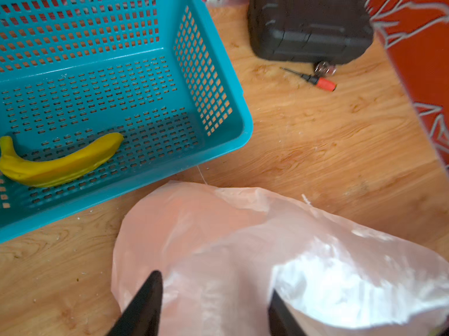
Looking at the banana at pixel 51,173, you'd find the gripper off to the right in this shot.
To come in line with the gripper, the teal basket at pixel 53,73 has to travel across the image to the right.
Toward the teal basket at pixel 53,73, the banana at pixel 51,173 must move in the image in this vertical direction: up.
